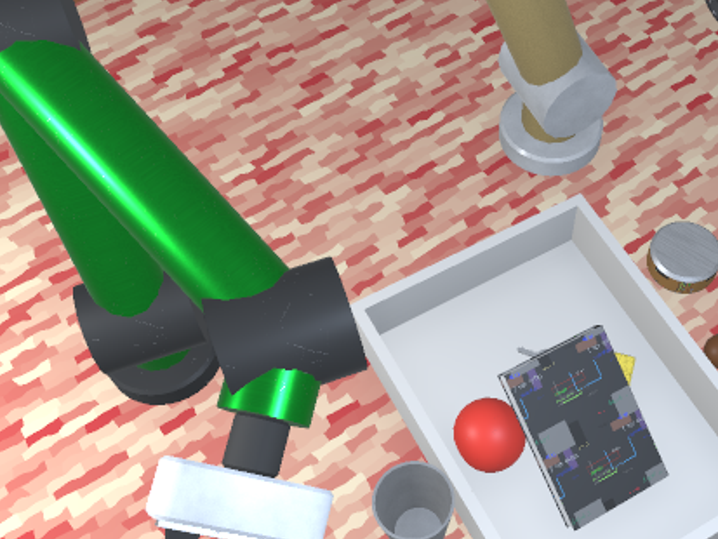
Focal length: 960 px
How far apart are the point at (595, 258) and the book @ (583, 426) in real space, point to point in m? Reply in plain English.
I get 0.235 m.
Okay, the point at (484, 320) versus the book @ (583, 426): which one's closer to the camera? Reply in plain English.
The book @ (583, 426) is closer.
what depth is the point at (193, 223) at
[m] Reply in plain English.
Maybe 0.768 m.
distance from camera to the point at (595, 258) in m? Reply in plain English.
1.099 m or so.
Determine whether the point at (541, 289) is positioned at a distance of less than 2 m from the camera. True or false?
True.
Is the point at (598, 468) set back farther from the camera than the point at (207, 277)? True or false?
True.
